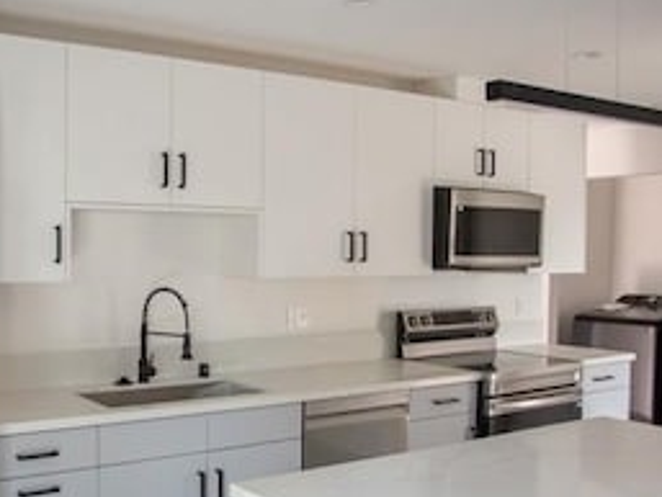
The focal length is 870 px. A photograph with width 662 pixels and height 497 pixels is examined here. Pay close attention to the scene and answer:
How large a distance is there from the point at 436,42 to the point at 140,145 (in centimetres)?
141

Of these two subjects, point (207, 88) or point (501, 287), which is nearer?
point (207, 88)

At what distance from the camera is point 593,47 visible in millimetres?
4023

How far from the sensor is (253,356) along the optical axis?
4005 mm

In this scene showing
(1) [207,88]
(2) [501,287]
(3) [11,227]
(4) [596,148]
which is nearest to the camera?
(3) [11,227]

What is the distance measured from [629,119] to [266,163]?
59.3 inches

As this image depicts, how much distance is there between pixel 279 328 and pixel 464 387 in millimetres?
893

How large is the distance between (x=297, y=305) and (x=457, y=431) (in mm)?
939

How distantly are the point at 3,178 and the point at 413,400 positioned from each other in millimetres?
1951

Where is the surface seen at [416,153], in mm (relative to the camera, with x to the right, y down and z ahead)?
(392, -454, 4306)

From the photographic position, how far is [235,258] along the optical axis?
12.6 ft

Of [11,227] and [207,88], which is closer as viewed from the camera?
[11,227]

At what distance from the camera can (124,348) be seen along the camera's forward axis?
11.7 feet

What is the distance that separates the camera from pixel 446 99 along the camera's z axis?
4.51 meters

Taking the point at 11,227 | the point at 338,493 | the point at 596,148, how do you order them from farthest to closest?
the point at 596,148, the point at 11,227, the point at 338,493

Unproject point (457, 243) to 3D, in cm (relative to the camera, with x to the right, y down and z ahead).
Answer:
(60, -2, 437)

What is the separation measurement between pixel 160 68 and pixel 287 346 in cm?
148

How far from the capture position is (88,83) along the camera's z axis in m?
3.16

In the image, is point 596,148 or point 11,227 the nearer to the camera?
point 11,227

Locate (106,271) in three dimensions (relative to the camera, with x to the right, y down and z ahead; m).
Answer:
(-0.94, 0.10, 3.53)

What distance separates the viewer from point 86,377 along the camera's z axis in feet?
11.3

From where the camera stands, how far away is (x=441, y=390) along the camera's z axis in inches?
155

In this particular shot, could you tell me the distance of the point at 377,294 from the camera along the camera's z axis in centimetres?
454
